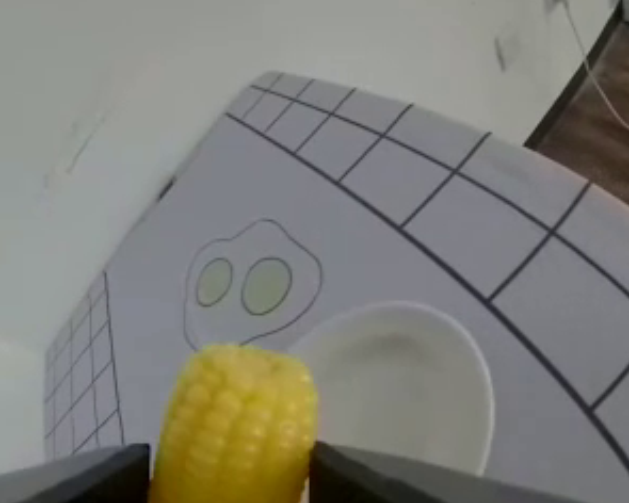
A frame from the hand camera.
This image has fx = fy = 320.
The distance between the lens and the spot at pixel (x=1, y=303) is 34 cm.
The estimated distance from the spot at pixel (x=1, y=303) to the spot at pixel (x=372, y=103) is 57 cm.
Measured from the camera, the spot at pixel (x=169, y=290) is 30 cm away.
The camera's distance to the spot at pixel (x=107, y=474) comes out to 5 cm.
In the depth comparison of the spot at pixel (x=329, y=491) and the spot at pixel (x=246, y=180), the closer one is the spot at pixel (x=329, y=491).
